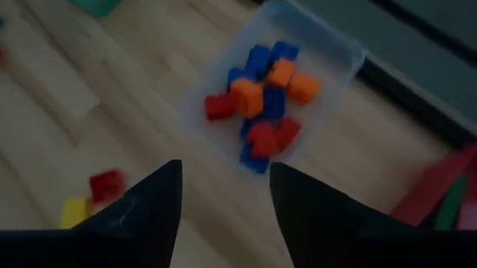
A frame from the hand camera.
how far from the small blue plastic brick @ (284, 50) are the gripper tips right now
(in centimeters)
27.8 centimeters
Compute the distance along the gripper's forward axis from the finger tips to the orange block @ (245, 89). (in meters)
0.207 meters
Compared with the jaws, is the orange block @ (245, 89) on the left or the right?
Right
